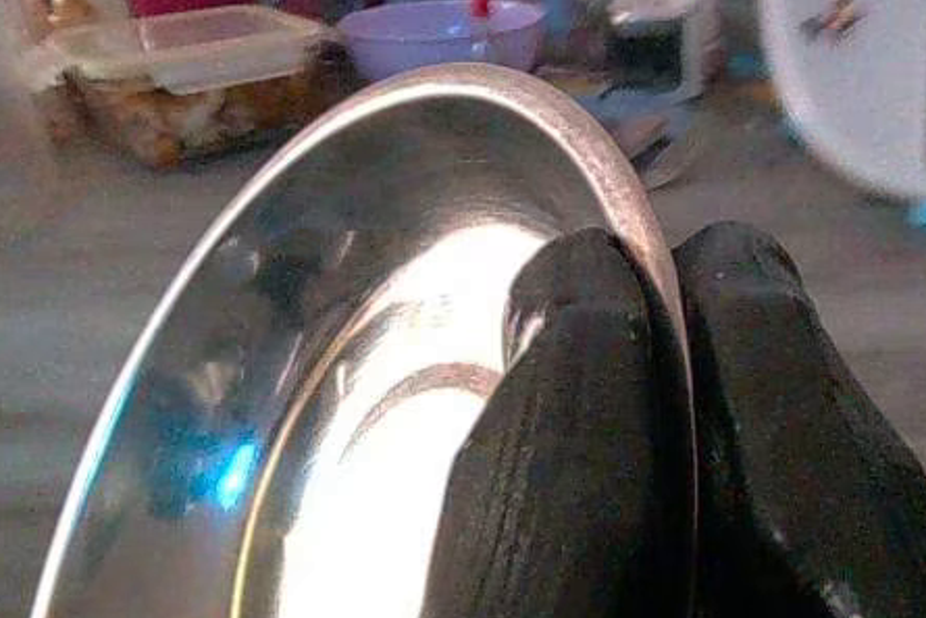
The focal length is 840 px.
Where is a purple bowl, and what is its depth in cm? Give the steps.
Position in the image: (442, 38)
Opposite edges: (347, 44), (544, 30)
Apparent span = sqrt((544 - 347)^2 + (44 - 30)^2) = 197 px
Actual span: about 12.9 cm
Distance = focal length * actual span / apparent span = 840 * 12.9 / 197 = 55.0 cm
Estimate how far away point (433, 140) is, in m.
0.153
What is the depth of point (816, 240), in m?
0.371
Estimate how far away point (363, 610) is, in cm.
15.3
